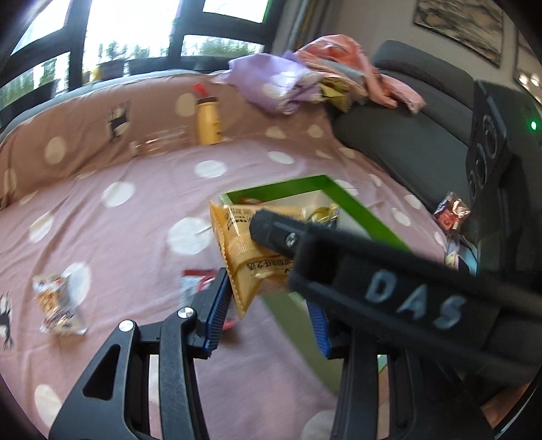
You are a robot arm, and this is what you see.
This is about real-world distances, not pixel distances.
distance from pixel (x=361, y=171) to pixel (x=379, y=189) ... 92 millimetres
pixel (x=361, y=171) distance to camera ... 619 millimetres
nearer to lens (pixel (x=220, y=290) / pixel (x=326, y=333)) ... pixel (x=326, y=333)
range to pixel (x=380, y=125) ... 676 millimetres
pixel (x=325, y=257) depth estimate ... 43 millimetres
